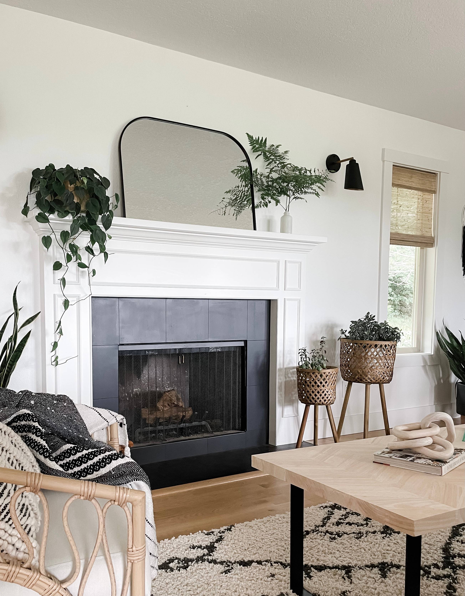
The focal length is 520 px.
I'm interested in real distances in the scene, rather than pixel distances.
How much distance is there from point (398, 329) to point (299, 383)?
4.51ft

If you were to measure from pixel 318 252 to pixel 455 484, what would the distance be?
2308 millimetres

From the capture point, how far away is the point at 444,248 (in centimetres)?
439

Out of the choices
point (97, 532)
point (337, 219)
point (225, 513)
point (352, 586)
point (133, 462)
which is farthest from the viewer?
point (337, 219)

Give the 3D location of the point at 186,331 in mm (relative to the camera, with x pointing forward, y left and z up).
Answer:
(3051, 271, -198)

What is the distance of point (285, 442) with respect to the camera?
3383 mm

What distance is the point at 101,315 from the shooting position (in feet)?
9.20

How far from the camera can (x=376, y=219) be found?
13.1ft

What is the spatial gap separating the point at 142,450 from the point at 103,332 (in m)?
0.71

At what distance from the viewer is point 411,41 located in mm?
2930

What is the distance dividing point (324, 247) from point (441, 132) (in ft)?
5.28

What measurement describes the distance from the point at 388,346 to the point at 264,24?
2.09m

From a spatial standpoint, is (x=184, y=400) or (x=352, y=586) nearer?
(x=352, y=586)

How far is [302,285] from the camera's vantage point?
3.43m

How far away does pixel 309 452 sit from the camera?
74.2 inches

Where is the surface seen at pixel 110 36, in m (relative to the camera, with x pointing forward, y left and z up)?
(2.91, 0.68, 1.47)

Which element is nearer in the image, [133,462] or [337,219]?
[133,462]

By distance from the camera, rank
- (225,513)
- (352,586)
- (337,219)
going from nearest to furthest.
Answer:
(352,586), (225,513), (337,219)

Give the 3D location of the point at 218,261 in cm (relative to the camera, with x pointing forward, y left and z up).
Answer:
(311, 8, 22)

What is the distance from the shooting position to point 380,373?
342cm

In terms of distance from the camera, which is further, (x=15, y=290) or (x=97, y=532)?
(x=15, y=290)

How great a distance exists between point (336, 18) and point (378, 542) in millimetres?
2531

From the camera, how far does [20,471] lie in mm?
1145
